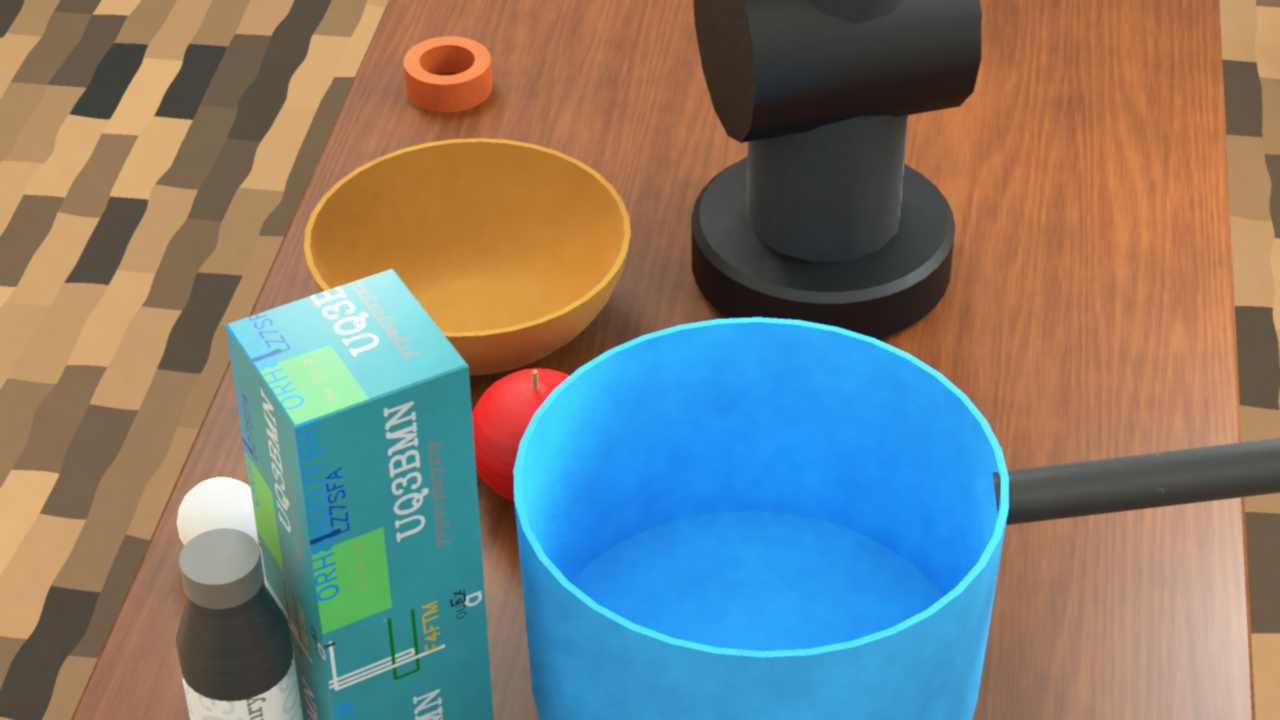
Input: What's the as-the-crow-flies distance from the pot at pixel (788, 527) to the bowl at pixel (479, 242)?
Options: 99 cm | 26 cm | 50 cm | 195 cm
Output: 26 cm
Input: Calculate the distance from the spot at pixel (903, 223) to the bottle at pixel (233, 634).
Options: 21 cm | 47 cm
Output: 47 cm
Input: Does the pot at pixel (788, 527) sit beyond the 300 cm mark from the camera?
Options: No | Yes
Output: No
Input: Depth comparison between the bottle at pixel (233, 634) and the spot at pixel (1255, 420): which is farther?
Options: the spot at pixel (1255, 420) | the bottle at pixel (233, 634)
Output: the spot at pixel (1255, 420)
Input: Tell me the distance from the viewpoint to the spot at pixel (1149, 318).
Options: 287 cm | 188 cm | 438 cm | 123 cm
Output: 123 cm
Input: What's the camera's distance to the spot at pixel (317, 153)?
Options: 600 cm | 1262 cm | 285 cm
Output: 285 cm
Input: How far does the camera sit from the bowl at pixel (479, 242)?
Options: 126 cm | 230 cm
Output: 126 cm
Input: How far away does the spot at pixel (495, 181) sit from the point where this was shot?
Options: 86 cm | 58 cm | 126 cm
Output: 126 cm
